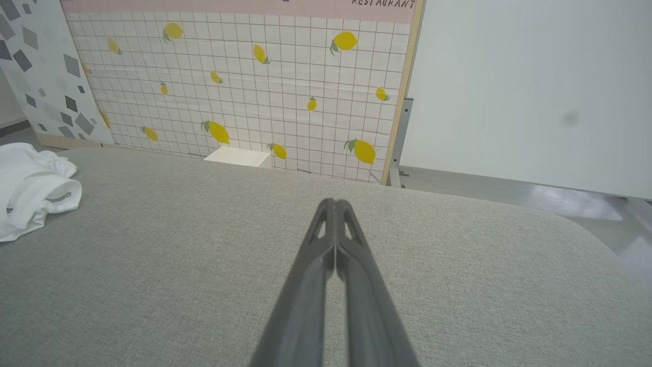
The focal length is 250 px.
Prompt: Is it more than 100 millimetres from the camera to the surface at x=216, y=257? Answer yes or no.
Response: yes

Prompt: Estimate the distance between the camera and the surface at x=381, y=129. I need it in mm. Number only.
Response: 836

Prompt: Okay, the surface at x=135, y=115 versus the surface at x=185, y=264: which one's closer to the camera?
Response: surface at x=185, y=264

Prompt: Depth to the surface at x=482, y=323, please. I need it in mm. Number only.
Response: 234

